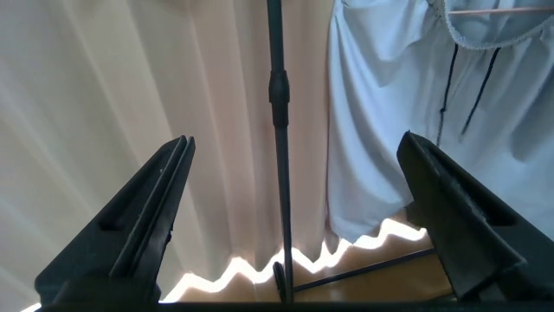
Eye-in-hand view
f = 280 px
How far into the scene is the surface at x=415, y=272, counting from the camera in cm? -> 107.1 cm.
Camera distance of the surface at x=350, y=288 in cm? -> 104.4 cm.
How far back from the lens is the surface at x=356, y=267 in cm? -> 109.7 cm.
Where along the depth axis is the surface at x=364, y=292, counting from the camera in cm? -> 102.8 cm.
